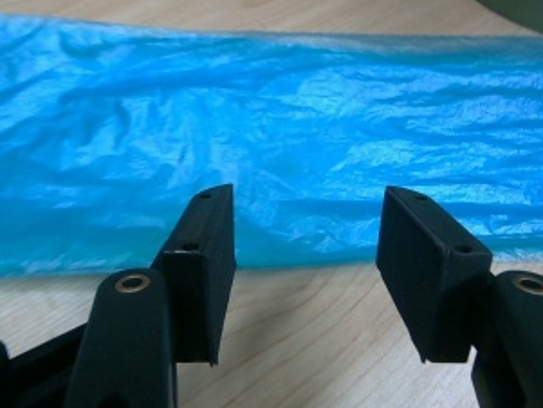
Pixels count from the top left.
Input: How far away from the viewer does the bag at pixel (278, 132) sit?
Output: 17.2 cm
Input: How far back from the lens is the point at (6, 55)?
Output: 17.6 cm
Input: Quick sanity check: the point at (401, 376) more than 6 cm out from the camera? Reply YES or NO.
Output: YES
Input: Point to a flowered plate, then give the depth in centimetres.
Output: not in view
